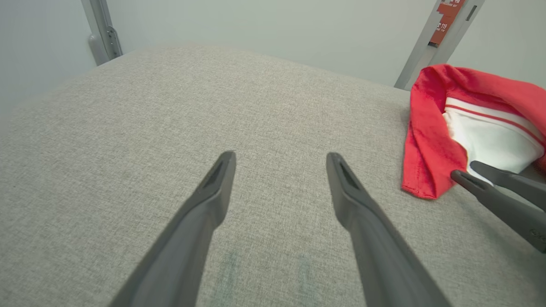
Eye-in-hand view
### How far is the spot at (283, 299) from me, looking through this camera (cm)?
Relative to the camera, the spot at (283, 299) sits at a depth of 14.1 cm.

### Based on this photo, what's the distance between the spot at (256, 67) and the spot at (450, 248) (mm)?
The spot at (450, 248) lies at a distance from the spot at (256, 67) of about 327 mm.

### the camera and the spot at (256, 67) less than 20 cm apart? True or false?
False.

